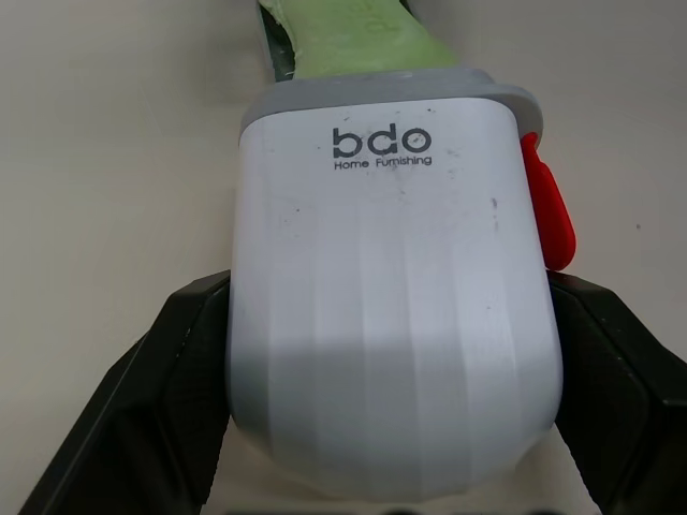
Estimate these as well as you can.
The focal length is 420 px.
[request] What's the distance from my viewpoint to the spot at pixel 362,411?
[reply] Its depth is about 6.4cm.
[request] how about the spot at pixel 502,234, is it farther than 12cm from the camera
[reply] no
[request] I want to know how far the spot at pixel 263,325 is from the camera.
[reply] Estimated at 7.0cm.
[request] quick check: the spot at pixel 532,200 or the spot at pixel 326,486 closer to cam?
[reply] the spot at pixel 326,486
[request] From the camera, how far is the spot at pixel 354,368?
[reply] It's about 6.5cm away.
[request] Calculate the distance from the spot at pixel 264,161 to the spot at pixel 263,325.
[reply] Just about 3.4cm.
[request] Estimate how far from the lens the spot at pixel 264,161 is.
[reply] I'd say 8.4cm.
